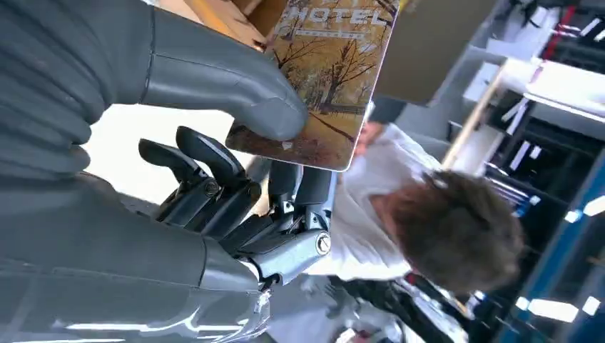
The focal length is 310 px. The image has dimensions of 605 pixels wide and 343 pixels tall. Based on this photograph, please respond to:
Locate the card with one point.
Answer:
(329,71)

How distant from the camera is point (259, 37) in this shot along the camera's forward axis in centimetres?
29.4

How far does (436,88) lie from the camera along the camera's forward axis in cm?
36.7

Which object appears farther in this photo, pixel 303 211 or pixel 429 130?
pixel 429 130

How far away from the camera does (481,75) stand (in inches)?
95.87

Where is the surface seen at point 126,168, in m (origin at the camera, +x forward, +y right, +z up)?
(0.392, -0.225, 0.006)

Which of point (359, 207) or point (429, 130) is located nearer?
point (359, 207)

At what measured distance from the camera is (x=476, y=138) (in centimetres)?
266.8

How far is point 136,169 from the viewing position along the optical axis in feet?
1.32

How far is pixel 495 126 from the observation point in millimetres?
2656

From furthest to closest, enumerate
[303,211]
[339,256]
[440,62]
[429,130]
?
[429,130], [339,256], [440,62], [303,211]

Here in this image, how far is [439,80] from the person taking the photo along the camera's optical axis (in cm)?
37.1

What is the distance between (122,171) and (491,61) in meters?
2.81

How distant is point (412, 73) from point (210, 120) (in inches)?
11.67

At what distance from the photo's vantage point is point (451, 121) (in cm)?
249.8

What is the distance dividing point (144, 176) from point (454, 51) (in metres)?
0.43

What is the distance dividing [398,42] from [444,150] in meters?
2.27

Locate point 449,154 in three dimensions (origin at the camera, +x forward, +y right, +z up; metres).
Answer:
(2.432, 1.156, 0.150)
